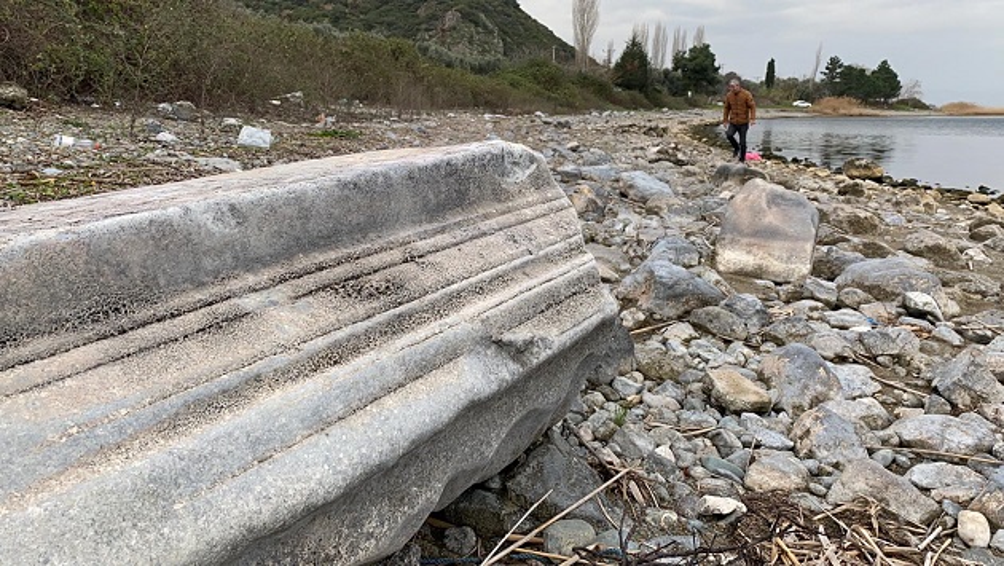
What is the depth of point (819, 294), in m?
4.340
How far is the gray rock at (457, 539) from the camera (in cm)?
173.6
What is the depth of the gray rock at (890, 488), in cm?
220.5
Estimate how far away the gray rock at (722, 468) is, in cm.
233.9
